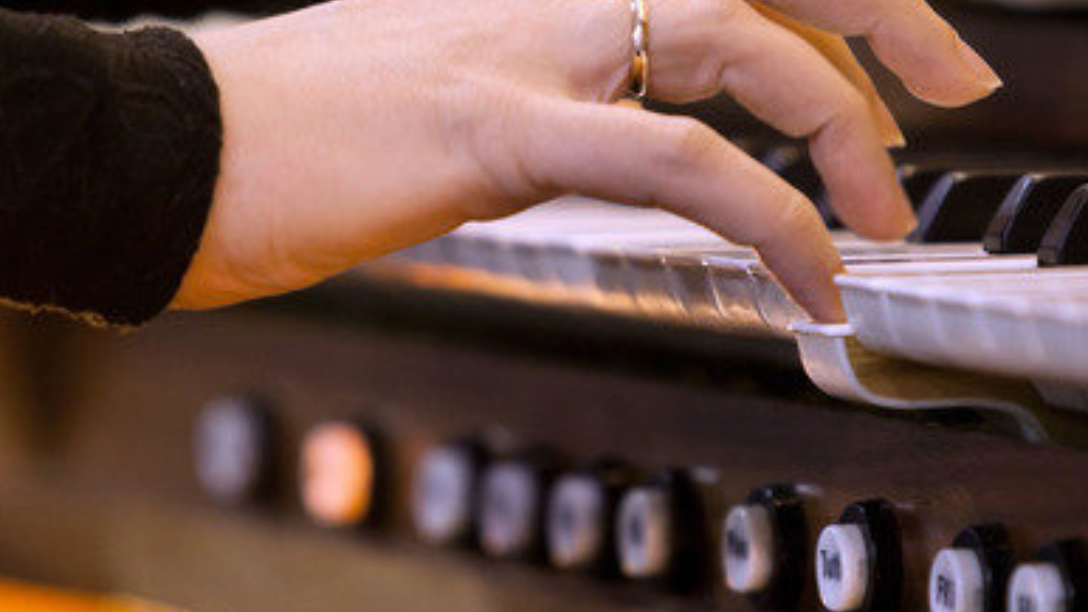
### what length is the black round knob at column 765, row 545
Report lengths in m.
approx. 0.026 metres

